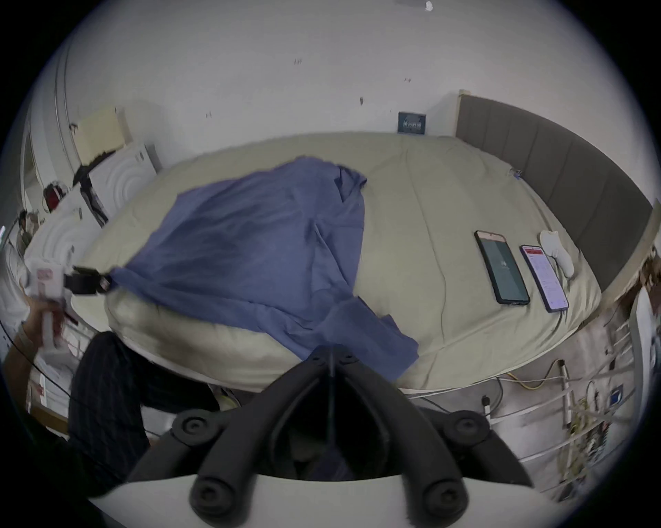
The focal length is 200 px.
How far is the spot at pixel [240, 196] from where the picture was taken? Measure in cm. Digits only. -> 43.4
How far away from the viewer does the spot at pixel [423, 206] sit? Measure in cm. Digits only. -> 38.2
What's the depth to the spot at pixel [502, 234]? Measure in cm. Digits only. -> 31.3
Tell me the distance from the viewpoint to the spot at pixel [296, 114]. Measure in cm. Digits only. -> 93.2
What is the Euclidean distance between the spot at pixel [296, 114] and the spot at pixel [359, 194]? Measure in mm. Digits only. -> 945
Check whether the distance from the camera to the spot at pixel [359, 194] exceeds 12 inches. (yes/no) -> yes
